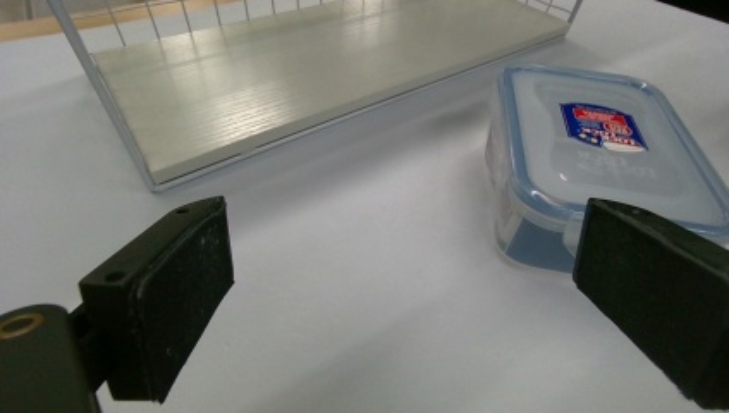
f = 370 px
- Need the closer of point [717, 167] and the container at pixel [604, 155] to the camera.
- Pretty sure it's the container at pixel [604, 155].
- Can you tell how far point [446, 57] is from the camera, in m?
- 0.308 m or so.
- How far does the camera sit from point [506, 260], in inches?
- Roughly 7.6 in from the viewpoint.
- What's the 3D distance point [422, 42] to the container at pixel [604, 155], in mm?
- Looks like 204 mm.
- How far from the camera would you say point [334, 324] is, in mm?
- Point [334, 324] sits about 168 mm away.
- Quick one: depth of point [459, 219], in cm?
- Close to 21.2 cm.
